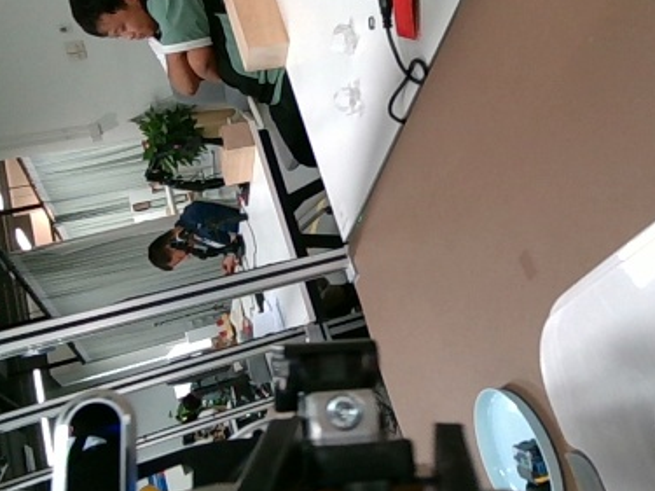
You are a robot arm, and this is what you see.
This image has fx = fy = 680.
The scene depth at the spot at x=224, y=462 is 31.3 cm.
The scene depth at the spot at x=503, y=226 is 74.6 cm.
The scene depth at the spot at x=365, y=430 is 15.6 cm.
The scene depth at the spot at x=330, y=156 is 134.9 cm.
The scene depth at the spot at x=128, y=320 is 123.2 cm.
The scene depth at the spot at x=444, y=455 is 14.0 cm.
